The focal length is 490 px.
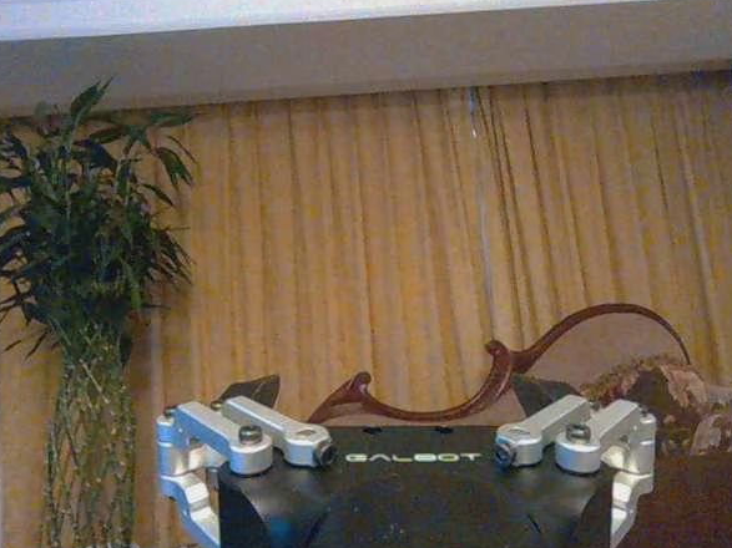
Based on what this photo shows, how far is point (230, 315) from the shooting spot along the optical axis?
2492 millimetres

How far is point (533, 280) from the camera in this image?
254.6cm

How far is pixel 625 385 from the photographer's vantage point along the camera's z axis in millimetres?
1719

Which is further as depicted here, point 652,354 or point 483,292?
point 483,292

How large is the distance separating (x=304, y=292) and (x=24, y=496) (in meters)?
1.651

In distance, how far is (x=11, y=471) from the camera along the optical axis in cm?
236.7

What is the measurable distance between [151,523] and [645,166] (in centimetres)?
313.9

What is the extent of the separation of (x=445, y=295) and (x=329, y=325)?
2.008 ft

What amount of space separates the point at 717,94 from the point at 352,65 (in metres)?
2.090

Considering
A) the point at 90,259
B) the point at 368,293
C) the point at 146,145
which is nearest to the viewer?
the point at 90,259

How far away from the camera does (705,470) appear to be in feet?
2.501

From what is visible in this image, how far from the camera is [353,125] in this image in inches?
103.02

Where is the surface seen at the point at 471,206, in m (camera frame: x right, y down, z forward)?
(0.557, -0.358, 2.575)

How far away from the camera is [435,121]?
2.631 metres

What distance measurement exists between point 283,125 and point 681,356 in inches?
84.97

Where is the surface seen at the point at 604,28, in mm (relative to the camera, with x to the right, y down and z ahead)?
(1019, -1054, 2062)

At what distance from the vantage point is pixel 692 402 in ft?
5.493

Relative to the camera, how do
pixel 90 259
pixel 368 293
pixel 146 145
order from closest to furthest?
pixel 90 259 → pixel 146 145 → pixel 368 293

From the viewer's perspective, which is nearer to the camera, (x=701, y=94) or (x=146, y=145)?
(x=146, y=145)

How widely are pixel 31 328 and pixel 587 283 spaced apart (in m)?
2.831

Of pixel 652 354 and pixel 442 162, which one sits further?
pixel 442 162

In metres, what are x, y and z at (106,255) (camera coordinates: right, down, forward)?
(-0.946, -0.066, 1.791)

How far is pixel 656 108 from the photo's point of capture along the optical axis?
2.694 meters
